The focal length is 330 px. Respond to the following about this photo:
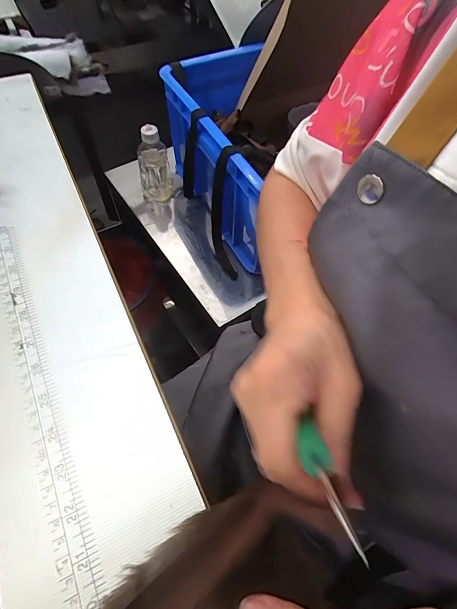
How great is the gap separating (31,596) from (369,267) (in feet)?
0.845

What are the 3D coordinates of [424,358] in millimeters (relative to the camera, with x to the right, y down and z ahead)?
(92, 25, 153)

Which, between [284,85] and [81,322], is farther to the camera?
[284,85]

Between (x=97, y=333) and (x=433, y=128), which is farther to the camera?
(x=97, y=333)

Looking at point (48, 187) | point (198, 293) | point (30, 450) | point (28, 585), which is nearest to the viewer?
point (28, 585)

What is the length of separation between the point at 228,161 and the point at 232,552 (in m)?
0.461

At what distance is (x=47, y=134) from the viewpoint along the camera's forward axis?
38.9cm

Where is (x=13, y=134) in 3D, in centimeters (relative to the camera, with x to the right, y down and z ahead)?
(-25.4, -20.0, 38.6)

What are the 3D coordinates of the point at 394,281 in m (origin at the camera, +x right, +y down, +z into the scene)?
(0.083, -0.011, 0.165)

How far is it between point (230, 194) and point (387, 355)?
1.458ft

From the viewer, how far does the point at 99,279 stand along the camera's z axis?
28.7 cm

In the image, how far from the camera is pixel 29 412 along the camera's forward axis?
230 millimetres

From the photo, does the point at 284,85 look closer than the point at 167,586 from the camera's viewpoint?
No

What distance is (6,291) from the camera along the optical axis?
0.907ft

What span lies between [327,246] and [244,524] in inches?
6.40

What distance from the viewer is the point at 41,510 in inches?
7.92

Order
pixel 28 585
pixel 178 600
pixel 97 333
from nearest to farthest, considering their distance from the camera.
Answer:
1. pixel 178 600
2. pixel 28 585
3. pixel 97 333

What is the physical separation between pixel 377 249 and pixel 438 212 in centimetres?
3.3

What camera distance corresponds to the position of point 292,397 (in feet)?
0.494

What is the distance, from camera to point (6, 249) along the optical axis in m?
0.300

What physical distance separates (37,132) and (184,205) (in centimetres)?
32.7

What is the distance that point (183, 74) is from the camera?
59.7 centimetres

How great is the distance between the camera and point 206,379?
397 millimetres
